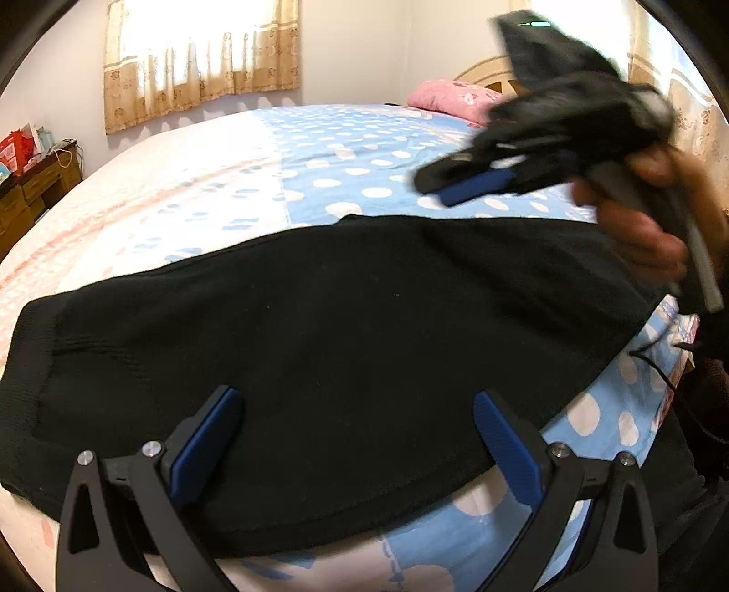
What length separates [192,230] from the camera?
202 mm

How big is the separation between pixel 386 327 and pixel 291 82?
7.401ft

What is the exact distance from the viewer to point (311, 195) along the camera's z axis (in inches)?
9.86

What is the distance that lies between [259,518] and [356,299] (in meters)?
0.11

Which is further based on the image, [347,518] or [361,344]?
[361,344]

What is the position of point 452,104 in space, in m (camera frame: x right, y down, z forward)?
(0.440, -0.943, 0.961)

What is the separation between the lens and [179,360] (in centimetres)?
10.6

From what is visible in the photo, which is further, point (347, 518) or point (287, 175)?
point (287, 175)

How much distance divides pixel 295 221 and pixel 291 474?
0.18 meters

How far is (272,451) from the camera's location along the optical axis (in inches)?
3.68

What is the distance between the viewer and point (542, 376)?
0.377ft

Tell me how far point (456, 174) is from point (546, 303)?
0.326 feet

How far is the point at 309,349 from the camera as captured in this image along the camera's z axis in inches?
4.71

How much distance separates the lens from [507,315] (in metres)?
0.14

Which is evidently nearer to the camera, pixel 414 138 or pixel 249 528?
pixel 249 528

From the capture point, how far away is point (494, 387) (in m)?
0.11

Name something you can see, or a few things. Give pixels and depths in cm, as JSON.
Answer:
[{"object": "pink pillow", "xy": [451, 96], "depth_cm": 95.4}]

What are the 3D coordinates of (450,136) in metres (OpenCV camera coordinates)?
(0.242, -0.449, 0.584)
